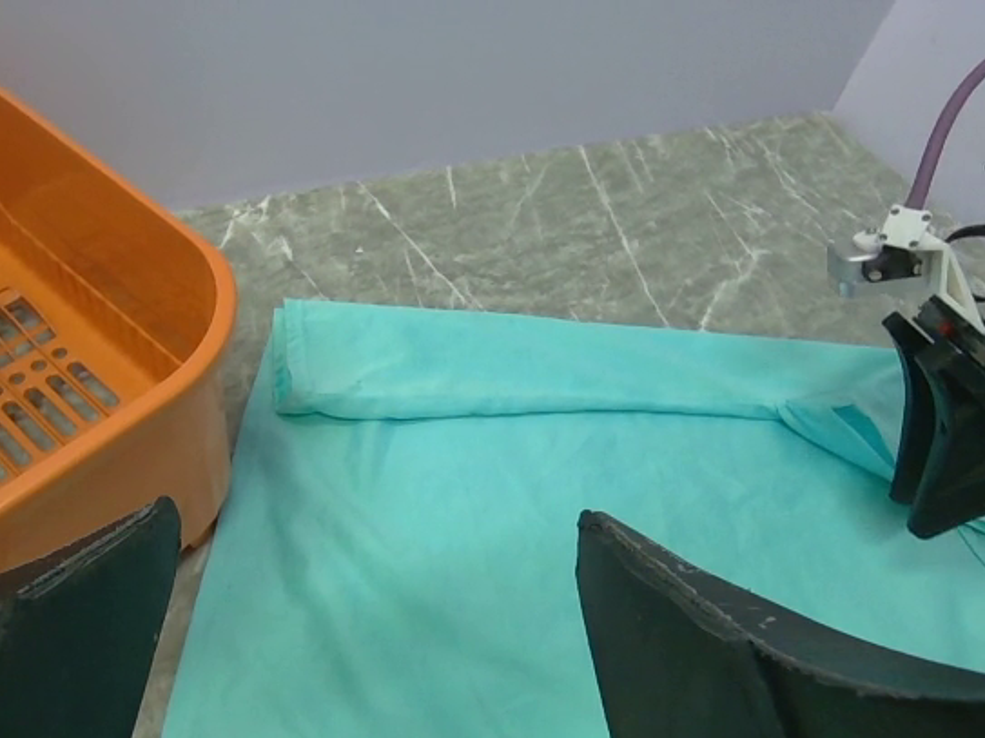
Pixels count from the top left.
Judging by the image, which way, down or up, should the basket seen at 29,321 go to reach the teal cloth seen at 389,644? down
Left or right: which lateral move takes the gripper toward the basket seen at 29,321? left
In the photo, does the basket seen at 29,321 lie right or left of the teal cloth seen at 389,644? left
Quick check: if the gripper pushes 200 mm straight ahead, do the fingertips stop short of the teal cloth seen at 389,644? no
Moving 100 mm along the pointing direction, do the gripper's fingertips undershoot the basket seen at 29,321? yes
